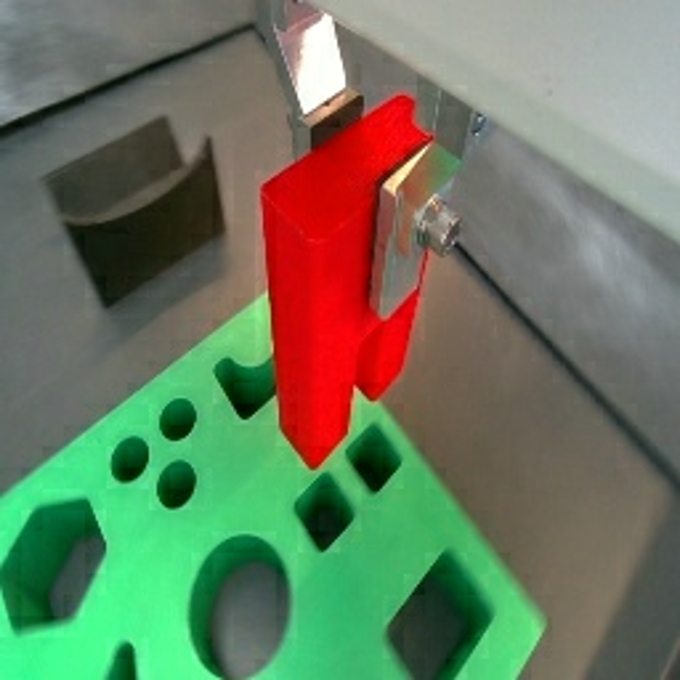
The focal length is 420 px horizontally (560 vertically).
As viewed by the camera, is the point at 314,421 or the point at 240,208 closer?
the point at 314,421

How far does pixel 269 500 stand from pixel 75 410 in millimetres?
175

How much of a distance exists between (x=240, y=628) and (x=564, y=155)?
25.6 cm

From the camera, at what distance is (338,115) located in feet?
0.43

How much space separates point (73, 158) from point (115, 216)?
17.1 cm

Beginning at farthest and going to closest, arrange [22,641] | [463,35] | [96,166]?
[96,166]
[22,641]
[463,35]

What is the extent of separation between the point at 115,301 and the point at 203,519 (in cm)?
19.3

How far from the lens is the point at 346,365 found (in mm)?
156

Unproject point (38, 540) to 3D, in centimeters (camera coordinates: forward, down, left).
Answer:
(23.6, 8.5, 16.8)

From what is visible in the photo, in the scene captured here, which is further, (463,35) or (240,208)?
(240,208)

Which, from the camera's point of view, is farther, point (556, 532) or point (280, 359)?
point (556, 532)

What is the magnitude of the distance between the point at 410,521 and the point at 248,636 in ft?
0.36

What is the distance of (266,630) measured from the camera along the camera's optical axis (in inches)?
9.84

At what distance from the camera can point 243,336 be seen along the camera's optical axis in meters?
0.28

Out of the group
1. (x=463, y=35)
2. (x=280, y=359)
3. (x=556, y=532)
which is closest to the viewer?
(x=463, y=35)

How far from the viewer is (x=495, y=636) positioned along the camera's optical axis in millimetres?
214

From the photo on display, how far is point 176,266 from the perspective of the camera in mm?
373

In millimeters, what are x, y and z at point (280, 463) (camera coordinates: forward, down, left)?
(248, 54, 31)

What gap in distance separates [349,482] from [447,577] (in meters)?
0.07

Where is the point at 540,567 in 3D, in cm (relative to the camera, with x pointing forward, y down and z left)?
(27.7, 11.3, -14.0)

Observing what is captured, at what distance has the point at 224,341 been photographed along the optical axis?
282 millimetres

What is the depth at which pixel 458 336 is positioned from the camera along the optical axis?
13.97 inches

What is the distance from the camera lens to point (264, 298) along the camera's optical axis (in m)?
0.30
